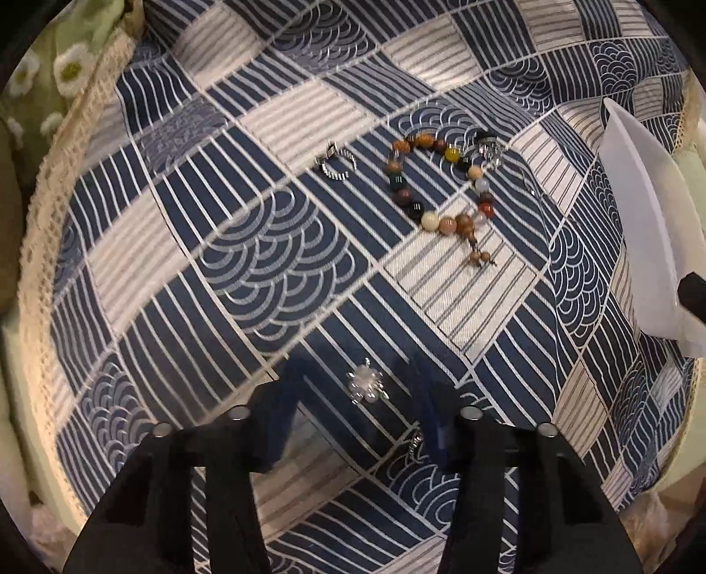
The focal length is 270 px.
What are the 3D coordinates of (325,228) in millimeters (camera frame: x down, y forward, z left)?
(-35, 144, 14)

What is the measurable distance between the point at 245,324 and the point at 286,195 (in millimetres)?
76

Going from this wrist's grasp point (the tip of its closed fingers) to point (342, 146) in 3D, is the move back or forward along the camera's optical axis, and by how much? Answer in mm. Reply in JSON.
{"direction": "forward", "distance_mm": 27}

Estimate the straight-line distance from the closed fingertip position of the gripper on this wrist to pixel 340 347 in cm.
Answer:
1.0

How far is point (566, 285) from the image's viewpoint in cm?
15.0

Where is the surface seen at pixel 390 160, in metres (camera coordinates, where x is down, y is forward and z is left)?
(-0.080, 0.149, -0.023)

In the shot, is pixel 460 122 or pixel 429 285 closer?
pixel 429 285

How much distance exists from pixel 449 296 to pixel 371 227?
5.7 centimetres

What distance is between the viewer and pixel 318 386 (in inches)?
5.02

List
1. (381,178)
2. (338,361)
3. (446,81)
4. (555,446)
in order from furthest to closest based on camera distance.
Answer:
1. (446,81)
2. (381,178)
3. (338,361)
4. (555,446)

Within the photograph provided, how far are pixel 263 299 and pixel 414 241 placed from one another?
87 millimetres

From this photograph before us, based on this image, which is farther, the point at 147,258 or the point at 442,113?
the point at 442,113

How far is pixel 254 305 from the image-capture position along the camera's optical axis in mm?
133

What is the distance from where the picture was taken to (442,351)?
13.5 centimetres

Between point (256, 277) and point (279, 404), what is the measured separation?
0.075m

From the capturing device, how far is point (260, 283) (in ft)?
0.445

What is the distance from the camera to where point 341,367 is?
130 millimetres

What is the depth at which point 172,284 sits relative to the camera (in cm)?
13.0

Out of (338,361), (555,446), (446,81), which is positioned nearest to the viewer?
(555,446)

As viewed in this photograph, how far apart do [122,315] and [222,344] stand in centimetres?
7.6

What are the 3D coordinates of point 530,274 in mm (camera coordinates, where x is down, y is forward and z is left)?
(-12, 147, -115)

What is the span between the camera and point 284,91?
16.7cm

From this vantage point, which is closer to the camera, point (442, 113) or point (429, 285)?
point (429, 285)

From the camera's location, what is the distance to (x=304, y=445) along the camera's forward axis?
0.119 meters

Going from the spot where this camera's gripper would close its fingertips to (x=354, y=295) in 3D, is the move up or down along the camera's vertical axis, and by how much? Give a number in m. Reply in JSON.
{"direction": "up", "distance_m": 0.034}

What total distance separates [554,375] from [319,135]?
0.223 metres

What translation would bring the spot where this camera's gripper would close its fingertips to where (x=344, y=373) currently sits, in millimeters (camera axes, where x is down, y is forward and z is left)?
(5, -1, 3)
